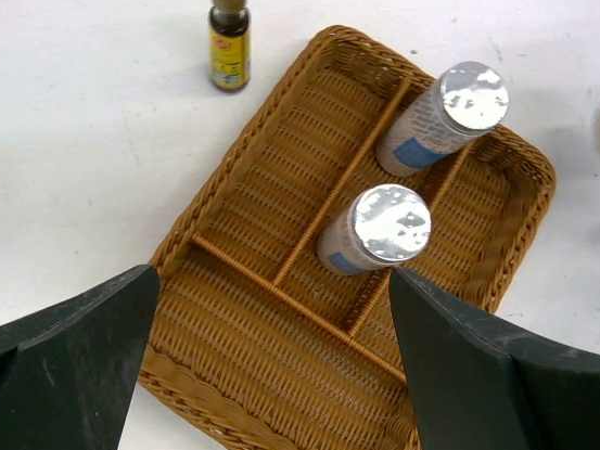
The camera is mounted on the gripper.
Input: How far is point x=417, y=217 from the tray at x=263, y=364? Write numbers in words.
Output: nine inches
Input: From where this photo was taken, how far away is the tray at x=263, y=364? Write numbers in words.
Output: seventeen inches
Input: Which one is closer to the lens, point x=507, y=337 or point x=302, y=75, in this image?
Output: point x=507, y=337
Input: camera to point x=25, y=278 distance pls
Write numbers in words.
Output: sixteen inches
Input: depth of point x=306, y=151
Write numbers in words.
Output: eighteen inches
